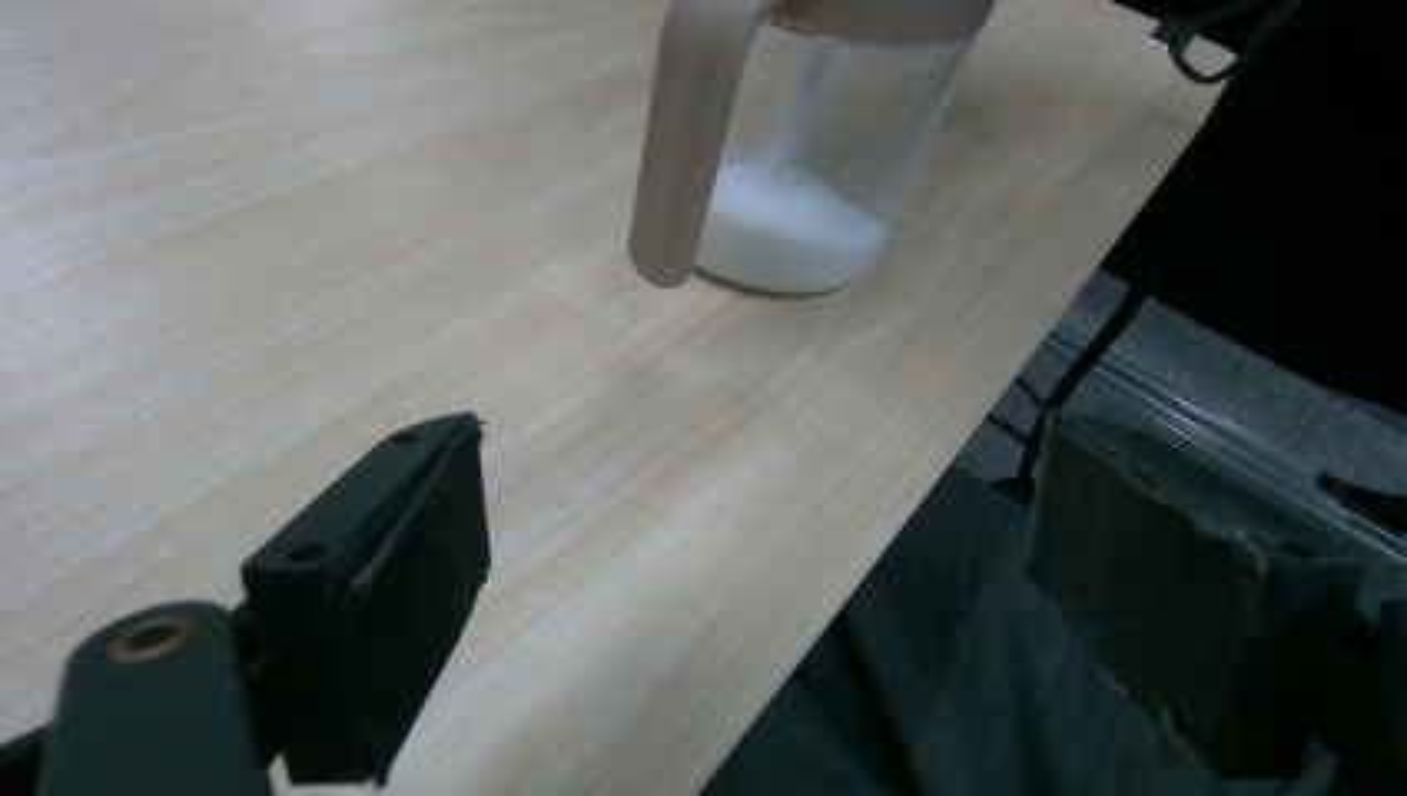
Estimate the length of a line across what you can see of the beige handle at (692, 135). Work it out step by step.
Physical span ≈ 1.7 cm
Edges: (647, 122), (723, 145)
Span in the image = sqrt((723 - 647)^2 + (145 - 122)^2) = 79 px
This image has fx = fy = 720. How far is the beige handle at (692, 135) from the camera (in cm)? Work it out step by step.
Distance from the camera = focal length * physical span / span in the image = 720 * 1.7 / 79 = 15.5 cm
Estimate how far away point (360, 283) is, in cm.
18.7
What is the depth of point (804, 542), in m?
0.16
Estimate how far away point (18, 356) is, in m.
0.16
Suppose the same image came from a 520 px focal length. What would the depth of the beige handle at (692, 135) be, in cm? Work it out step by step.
Distance from the camera = focal length * physical span / span in the image = 520 * 1.7 / 79 = 11.2 cm
